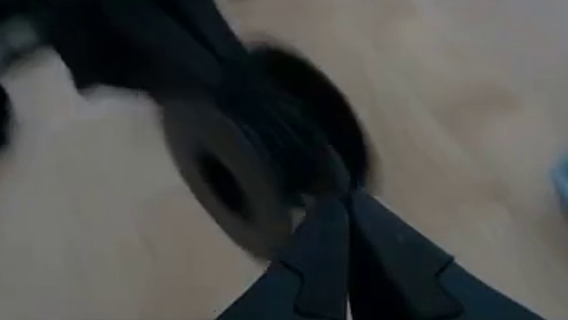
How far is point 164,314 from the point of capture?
10.49 inches

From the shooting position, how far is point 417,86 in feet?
0.984

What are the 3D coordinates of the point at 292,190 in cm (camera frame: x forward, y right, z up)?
(14.5, 0.2, -0.8)

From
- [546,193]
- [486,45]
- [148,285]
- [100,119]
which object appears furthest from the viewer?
[100,119]

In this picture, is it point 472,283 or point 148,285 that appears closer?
point 472,283

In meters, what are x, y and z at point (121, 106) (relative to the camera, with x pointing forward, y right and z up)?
(0.360, -0.111, 0.037)

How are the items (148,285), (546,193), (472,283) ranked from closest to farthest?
1. (472,283)
2. (546,193)
3. (148,285)

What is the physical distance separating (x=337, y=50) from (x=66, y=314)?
218mm

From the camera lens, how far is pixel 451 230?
0.248 m

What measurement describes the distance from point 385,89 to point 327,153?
16.7cm

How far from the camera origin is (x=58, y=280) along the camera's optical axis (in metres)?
0.296

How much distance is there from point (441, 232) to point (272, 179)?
133mm

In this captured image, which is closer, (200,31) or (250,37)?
(200,31)

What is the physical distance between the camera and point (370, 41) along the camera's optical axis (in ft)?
1.082

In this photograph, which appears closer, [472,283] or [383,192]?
[472,283]

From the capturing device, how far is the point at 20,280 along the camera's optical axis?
0.303 metres

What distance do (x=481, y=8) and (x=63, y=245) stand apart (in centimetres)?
28.9

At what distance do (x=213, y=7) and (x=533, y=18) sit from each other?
8.18 inches

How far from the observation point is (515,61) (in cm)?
29.0

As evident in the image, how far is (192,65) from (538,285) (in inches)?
6.72

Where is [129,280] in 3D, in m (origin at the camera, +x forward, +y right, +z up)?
(0.283, -0.081, -0.063)

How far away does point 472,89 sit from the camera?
0.288m

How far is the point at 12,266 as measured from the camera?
31.0cm
